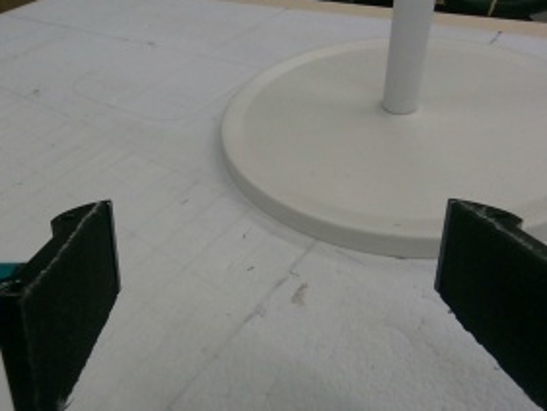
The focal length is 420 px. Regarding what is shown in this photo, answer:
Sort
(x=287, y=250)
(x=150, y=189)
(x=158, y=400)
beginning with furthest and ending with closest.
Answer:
1. (x=150, y=189)
2. (x=287, y=250)
3. (x=158, y=400)

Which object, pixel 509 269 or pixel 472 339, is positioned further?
pixel 472 339

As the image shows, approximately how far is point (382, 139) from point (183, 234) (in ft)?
0.373

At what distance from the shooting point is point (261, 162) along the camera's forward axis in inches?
8.65

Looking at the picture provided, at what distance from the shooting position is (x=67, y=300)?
2.90 inches

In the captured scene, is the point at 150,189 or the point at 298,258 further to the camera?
the point at 150,189

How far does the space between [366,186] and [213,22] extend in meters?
0.311

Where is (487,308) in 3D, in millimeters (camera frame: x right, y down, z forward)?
(43, 21, 89)

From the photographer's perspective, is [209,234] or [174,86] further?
[174,86]

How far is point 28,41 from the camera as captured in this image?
0.449 m

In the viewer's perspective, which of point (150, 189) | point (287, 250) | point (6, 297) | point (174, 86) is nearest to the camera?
point (6, 297)

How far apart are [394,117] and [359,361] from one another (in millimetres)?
143

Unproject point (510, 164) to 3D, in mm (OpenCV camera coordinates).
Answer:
(107, -19, 203)

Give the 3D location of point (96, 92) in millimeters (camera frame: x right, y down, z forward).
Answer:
(-144, -92, 332)

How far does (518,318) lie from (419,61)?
175 millimetres

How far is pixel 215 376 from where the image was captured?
14.6cm

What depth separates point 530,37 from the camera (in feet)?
1.084

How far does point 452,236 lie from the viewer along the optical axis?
0.332 feet

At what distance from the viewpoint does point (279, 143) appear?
232 mm

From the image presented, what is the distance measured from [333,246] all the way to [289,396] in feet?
0.228

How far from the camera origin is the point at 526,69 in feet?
0.891

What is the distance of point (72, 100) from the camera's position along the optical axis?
32.4cm

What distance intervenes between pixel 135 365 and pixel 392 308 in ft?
0.320
